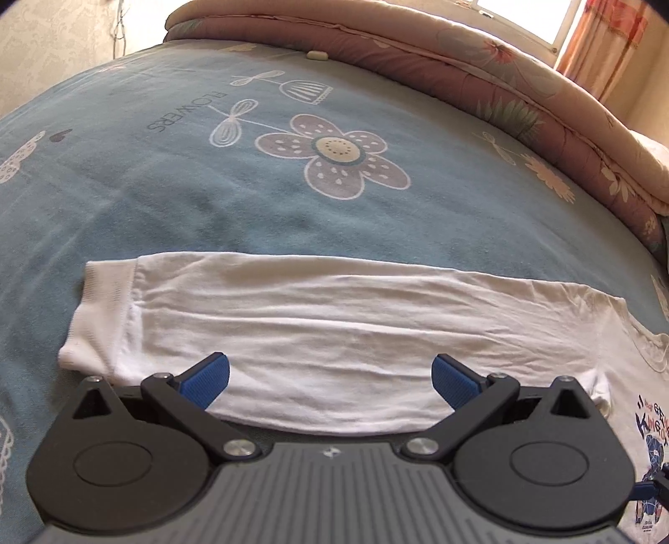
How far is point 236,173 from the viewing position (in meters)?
0.273

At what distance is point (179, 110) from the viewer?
332 mm

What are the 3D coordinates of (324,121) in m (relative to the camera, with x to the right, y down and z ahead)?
(-0.010, -0.215, 0.378)

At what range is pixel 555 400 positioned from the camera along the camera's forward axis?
7.1 centimetres

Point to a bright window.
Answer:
[522,16]

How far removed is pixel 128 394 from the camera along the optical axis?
0.081 metres

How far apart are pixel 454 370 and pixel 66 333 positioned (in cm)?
22.8

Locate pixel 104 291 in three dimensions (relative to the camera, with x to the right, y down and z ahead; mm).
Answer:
(-154, 6, 171)

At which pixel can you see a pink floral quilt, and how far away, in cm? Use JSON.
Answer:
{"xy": [501, 92], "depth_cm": 55.0}

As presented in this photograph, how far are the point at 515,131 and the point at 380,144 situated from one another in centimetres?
47.1

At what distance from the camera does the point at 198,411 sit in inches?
2.92

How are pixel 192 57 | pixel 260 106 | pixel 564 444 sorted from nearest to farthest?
pixel 564 444, pixel 260 106, pixel 192 57

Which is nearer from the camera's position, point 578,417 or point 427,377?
point 578,417

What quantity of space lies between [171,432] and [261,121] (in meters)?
0.375

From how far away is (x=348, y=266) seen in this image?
22.9 cm

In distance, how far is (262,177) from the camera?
0.278m

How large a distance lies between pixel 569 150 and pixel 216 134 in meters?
0.765

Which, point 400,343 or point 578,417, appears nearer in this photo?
point 578,417

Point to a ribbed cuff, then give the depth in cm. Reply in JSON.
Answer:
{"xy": [100, 309], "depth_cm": 16.3}

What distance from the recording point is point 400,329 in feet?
0.674

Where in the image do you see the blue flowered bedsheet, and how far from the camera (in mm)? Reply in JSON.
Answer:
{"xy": [208, 188], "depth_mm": 252}
